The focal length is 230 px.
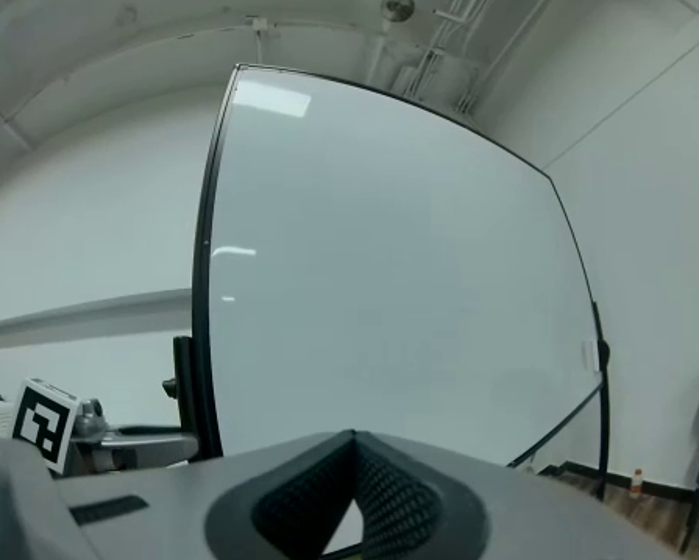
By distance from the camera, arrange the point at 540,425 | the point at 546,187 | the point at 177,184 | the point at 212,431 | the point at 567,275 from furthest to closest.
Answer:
the point at 177,184 > the point at 546,187 > the point at 567,275 > the point at 540,425 > the point at 212,431

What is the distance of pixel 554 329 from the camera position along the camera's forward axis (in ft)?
1.842

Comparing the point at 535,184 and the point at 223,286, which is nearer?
the point at 223,286

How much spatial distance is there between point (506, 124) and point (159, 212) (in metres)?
2.394

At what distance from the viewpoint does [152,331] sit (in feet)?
2.814

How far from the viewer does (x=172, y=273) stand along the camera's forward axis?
0.889 meters

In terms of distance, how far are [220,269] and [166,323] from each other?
891 mm

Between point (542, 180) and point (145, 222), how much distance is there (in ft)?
5.850

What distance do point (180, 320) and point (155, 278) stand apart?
0.214 meters

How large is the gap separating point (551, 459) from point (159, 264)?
2.200 meters

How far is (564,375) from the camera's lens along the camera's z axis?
0.525m

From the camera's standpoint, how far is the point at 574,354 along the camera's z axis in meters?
0.566

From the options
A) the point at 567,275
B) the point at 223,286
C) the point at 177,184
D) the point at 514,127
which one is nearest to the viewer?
the point at 223,286

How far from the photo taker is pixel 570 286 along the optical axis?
655mm

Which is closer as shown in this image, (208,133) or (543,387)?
(543,387)

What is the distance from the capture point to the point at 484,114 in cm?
171.8

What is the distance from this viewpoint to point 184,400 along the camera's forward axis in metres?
0.207

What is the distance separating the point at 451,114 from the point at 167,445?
2.514 meters

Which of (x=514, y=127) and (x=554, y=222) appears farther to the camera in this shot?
(x=514, y=127)

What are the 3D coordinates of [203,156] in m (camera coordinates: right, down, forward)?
(-0.781, -0.684, 1.118)

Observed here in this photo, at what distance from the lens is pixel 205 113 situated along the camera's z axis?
4.032 feet

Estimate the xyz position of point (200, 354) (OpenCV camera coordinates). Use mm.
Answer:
(-170, 81, 234)

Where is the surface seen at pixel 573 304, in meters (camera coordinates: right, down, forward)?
(0.784, 0.062, 0.633)
